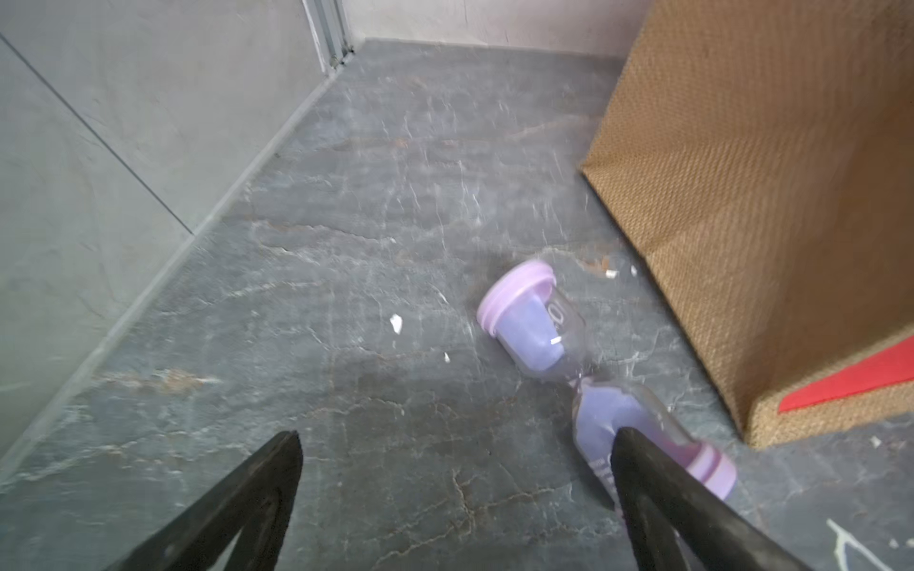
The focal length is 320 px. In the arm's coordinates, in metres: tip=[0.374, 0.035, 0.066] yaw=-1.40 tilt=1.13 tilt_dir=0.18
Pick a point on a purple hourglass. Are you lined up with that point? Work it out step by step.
Purple hourglass: pixel (536, 334)
Where the gripper would land if it went straight down: (459, 480)
Error right in the picture: about 0.037 m
Error up in the picture: about 0.050 m
Picture right, in the arm's axes = (cos(yaw), sin(yaw)) = (cos(-1.40), sin(-1.40)) = (0.170, -0.985)
Picture up, in the arm's axes = (-sin(yaw), cos(yaw)) = (0.985, 0.170)
Move = error right * picture right + error up * picture up = 0.037 * (0.170, -0.985) + 0.050 * (0.985, 0.170) = (0.056, -0.028) m
Goal = tip + move = (0.374, 0.035) + (0.056, -0.028) = (0.430, 0.007) m
Distance to move = sqrt(0.056^2 + (-0.028)^2) = 0.063 m
Lined up (within 0.02 m)? 0.063 >= 0.02, so no
